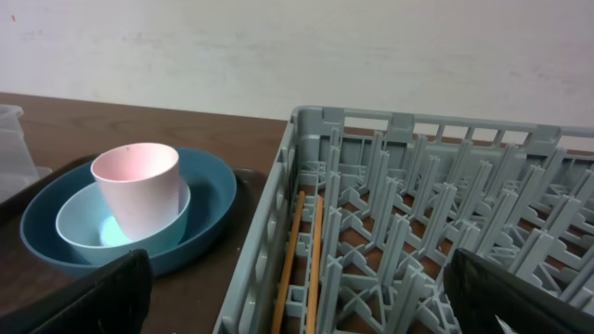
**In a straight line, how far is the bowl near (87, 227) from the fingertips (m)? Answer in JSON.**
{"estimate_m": 0.298}

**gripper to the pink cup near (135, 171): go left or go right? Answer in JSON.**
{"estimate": "left"}

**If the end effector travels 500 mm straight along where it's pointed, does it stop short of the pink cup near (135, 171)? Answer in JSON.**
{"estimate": false}

